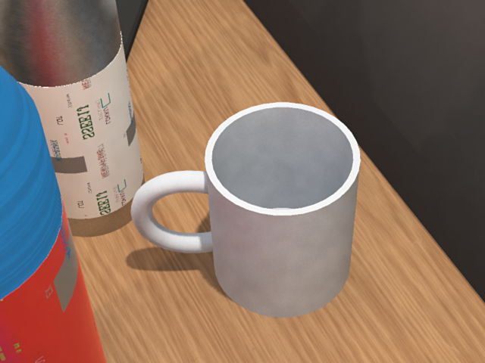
Question: Need depth of the mug seen at (272, 176) from the camera.
Answer: Measured from the camera, the mug seen at (272, 176) is 46.5 centimeters away.

Question: Is it the case that the spot at (244, 339) is closer to the camera than the spot at (439, 241)?
Answer: yes

Question: camera to the spot at (289, 236) distance pls
Answer: Looking through the camera, the spot at (289, 236) is about 39.6 centimeters away.

Question: The spot at (354, 321) and the spot at (342, 14): how much farther off is the second one?
Answer: From the viewpoint, the spot at (342, 14) is farther than the spot at (354, 321) by approximately 18.0 centimeters.

Question: The spot at (289, 236) to the mug seen at (272, 176), how far?
Answer: The distance separating the spot at (289, 236) and the mug seen at (272, 176) is roughly 7.4 centimeters.

